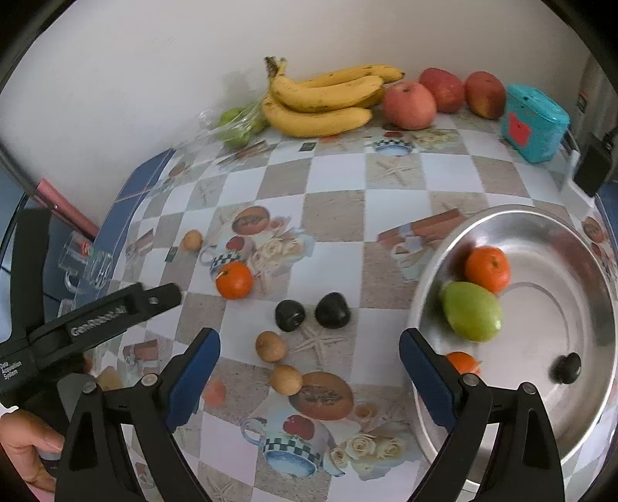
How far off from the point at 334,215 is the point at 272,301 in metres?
0.10

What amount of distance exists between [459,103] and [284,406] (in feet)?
1.43

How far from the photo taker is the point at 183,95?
37.7 cm

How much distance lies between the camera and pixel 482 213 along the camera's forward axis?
153mm

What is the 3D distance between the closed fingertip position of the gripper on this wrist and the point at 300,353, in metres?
0.07

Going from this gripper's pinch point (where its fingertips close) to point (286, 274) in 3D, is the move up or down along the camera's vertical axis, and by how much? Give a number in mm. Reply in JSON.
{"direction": "up", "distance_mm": 28}

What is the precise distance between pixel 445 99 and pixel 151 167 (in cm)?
68.7

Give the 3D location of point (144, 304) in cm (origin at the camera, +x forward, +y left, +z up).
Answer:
(10.1, 8.5, -2.0)

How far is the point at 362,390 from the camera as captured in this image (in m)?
0.16

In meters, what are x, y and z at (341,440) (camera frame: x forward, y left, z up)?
(0.146, -0.026, -0.136)

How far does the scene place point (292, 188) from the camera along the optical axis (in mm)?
271

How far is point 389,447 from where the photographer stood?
0.13 metres

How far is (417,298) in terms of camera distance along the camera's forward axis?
148 mm

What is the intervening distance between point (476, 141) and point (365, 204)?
192 millimetres

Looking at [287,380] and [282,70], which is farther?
[282,70]

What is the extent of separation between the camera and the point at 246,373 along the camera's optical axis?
19.5 centimetres

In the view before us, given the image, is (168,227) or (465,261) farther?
(168,227)

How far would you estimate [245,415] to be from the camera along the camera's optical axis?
17.7cm

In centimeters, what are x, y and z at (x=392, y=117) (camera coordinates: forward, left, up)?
(25.2, -11.1, 19.4)

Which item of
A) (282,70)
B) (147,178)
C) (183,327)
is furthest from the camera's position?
(147,178)

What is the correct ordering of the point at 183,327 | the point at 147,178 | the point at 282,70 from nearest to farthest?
the point at 183,327 → the point at 282,70 → the point at 147,178

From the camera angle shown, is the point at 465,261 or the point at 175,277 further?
the point at 175,277

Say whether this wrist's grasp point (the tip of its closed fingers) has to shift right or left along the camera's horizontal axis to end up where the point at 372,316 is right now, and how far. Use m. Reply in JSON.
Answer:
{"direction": "right", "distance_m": 0.052}

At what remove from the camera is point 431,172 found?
22.2cm

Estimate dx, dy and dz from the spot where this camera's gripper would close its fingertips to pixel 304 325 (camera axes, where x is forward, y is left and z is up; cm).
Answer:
(7.1, 0.4, -1.5)

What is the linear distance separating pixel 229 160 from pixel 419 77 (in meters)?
0.34

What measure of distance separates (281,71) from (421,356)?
0.40m
